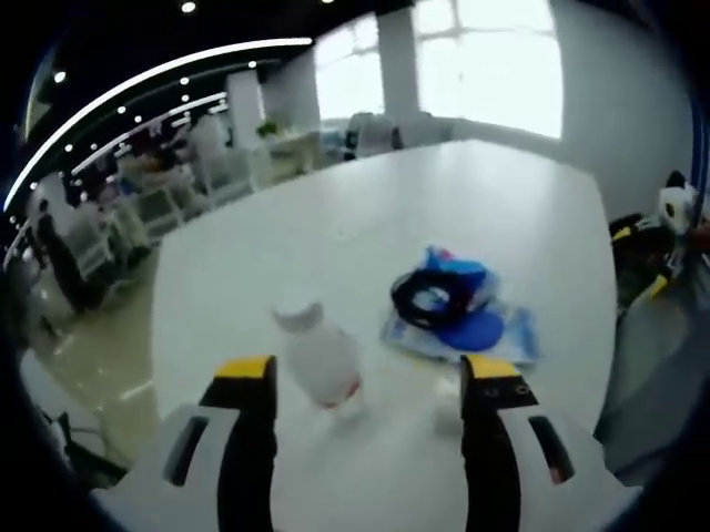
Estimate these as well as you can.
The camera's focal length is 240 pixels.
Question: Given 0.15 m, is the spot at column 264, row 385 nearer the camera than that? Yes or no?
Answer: yes

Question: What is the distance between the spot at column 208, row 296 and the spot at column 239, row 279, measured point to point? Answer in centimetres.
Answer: They're about 7.7 cm apart.

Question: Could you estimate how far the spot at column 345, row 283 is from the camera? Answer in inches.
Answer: It's 15.9 in away.

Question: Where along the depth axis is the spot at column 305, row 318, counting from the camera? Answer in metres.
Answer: About 0.125 m.

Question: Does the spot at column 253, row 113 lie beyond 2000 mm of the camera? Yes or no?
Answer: yes

